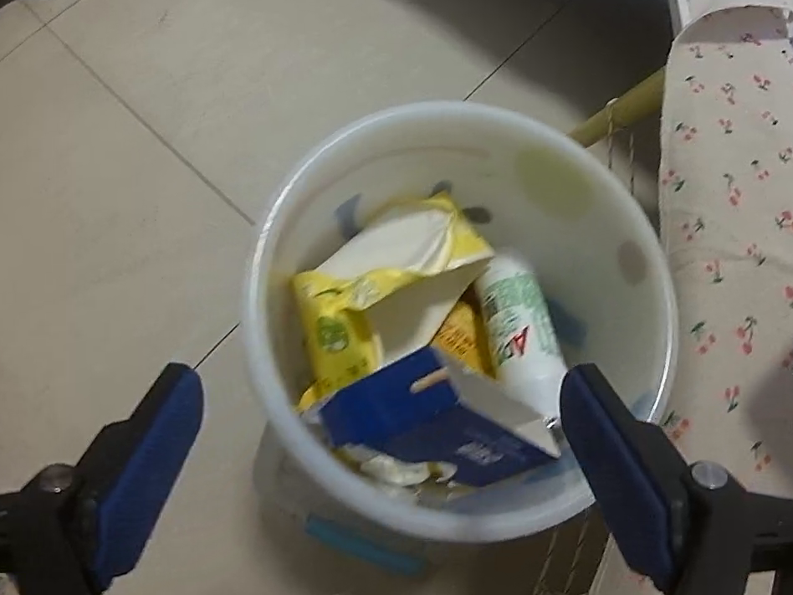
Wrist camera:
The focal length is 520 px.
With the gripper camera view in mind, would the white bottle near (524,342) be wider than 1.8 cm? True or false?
true

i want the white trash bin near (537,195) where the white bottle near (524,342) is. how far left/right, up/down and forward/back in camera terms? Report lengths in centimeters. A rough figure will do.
left by 1, then down by 7, then back by 1

